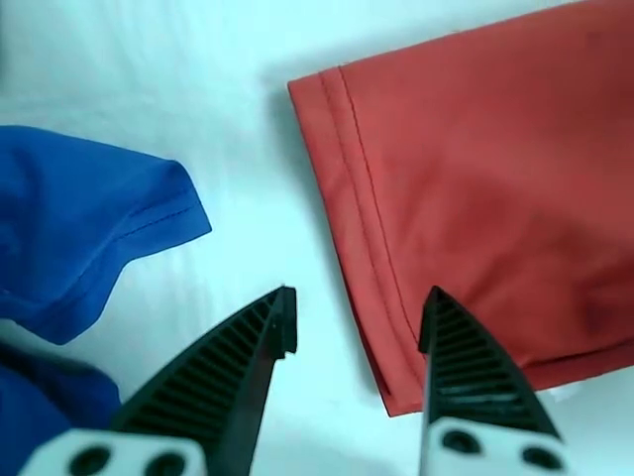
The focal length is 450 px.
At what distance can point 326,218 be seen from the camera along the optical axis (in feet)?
0.582

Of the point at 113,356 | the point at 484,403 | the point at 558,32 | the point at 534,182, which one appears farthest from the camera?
the point at 113,356

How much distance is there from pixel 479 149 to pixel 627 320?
105mm

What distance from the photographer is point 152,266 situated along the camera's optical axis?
186mm

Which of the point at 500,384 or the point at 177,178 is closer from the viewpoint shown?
the point at 500,384

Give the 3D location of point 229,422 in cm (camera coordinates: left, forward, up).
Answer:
(1.6, 8.4, -3.5)

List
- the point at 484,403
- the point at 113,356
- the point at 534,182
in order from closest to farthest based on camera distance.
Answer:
the point at 484,403, the point at 534,182, the point at 113,356

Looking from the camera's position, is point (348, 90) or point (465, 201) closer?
point (348, 90)

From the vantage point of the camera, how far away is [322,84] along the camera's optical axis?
5.92 inches

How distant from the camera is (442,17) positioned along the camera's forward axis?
14.9cm

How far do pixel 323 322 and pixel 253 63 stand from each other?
0.359 ft

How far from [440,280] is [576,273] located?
0.182ft

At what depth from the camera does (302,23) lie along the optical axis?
0.490ft

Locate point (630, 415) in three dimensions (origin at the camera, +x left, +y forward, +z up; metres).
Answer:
(-0.155, 0.221, -0.088)

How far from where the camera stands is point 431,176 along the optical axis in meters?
0.169

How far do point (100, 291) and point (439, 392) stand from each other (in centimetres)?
13.5

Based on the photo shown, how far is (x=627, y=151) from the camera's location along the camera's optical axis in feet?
0.548

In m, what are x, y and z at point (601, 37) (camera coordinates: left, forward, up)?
(-0.096, 0.150, 0.068)

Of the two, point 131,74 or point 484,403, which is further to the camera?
point 131,74

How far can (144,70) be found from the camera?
0.508ft

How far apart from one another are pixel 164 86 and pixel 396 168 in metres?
0.088

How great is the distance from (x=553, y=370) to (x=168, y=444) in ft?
0.594

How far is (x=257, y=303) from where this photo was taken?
0.396 feet
